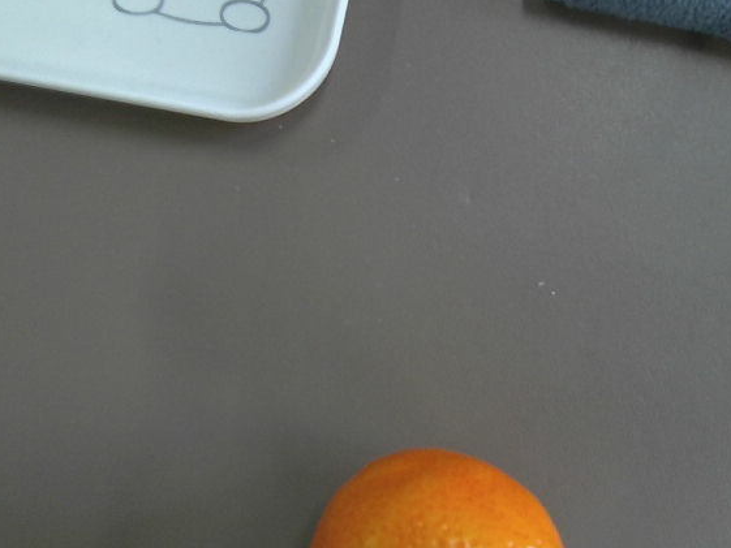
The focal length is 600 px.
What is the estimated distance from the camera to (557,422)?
19.8 cm

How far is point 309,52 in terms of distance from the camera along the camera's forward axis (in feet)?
0.697

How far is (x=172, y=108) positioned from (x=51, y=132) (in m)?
0.051

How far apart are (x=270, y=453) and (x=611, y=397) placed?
11.6 centimetres

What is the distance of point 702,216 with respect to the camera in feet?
0.653

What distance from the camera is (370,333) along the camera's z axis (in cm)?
20.7

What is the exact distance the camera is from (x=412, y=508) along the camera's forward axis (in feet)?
0.454

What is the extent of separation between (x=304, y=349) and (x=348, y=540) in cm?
7.9

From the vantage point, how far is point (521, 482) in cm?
19.8

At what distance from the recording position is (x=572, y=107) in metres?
0.207

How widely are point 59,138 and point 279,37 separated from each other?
0.090 metres

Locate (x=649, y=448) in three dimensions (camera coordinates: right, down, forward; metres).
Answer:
(0.093, 0.057, 0.194)

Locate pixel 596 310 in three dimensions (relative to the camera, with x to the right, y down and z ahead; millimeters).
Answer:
(77, 12, 200)

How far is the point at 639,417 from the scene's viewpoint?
0.641 ft

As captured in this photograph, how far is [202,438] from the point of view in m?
0.211

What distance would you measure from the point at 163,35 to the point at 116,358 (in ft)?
0.390

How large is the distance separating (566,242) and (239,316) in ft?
0.380

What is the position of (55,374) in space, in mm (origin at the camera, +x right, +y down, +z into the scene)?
(-110, 36, 218)
